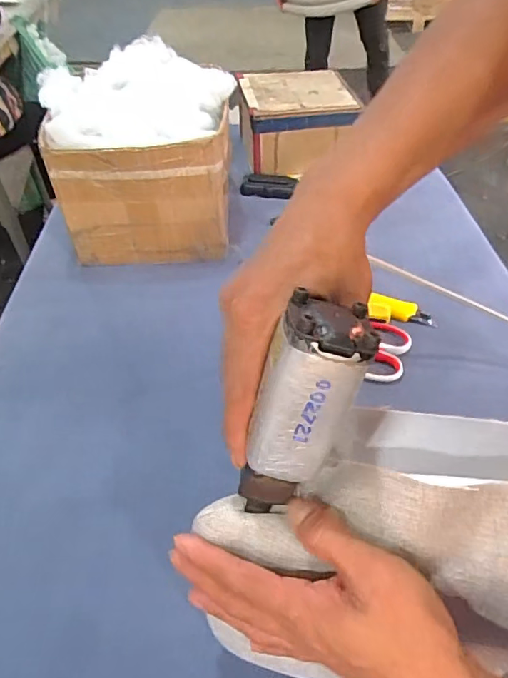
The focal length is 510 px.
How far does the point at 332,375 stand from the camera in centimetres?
23.1

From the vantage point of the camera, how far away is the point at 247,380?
0.873 feet

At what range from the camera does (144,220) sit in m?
0.74

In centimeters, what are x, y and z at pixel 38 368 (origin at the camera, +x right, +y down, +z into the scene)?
(-28.3, 3.9, 66.4)

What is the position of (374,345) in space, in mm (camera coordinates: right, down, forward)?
(54, 3, 226)

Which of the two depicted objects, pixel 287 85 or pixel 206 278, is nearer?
pixel 206 278

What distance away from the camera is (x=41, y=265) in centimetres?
82.3

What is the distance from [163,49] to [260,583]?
81.4 centimetres

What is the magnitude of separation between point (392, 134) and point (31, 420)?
1.645 ft

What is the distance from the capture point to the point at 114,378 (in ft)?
2.10

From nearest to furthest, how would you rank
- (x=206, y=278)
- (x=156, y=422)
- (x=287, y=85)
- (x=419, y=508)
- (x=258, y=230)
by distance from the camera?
(x=419, y=508) < (x=156, y=422) < (x=206, y=278) < (x=258, y=230) < (x=287, y=85)

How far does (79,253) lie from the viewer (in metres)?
0.79

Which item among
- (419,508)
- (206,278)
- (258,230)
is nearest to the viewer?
(419,508)

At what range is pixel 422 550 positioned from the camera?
0.27 meters

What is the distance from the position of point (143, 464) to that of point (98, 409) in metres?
0.10

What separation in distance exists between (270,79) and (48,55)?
5.216ft

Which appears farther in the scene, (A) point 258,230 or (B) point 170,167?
(A) point 258,230

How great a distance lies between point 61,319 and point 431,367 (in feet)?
1.70

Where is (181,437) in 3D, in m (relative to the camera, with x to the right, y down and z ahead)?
(-0.084, 0.114, 0.585)

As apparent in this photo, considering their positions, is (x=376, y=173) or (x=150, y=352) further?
(x=150, y=352)

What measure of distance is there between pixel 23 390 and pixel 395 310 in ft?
1.64

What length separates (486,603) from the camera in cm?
28.0

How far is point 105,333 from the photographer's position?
710 mm
